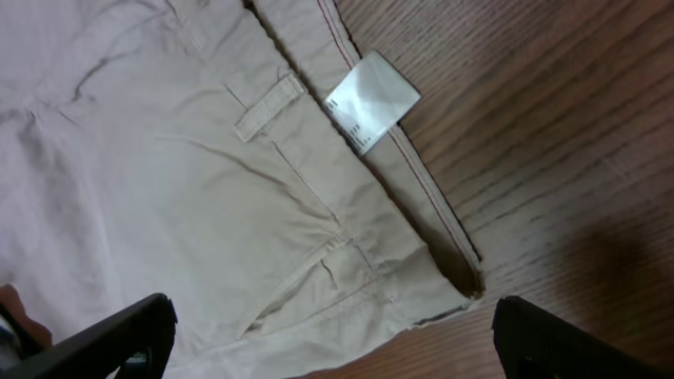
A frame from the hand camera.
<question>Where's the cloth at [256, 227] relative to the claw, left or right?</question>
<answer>left</answer>
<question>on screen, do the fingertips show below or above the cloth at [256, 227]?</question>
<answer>below</answer>
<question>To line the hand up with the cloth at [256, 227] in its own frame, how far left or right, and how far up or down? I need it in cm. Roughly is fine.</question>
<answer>left: 6, down: 5</answer>
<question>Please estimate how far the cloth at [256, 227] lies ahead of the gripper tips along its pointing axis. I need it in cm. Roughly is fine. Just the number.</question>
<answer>14</answer>
